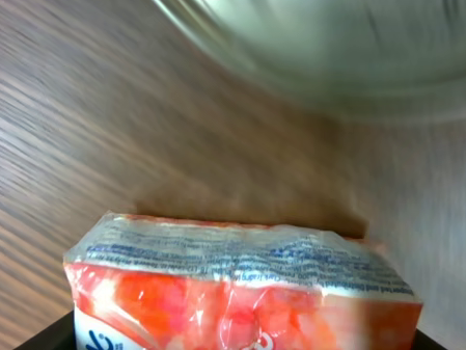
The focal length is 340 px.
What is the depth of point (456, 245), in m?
0.09
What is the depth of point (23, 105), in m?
0.09
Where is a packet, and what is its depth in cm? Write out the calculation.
Position in the image: (208, 296)
Opposite edges: (73, 293), (412, 293)
Span in the image = 412 - 73 = 339 px
Physical span: about 6.6 cm
Depth = focal length * physical span / span in the image = 340 * 6.6 / 339 = 6.6 cm
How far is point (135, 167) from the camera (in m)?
0.09
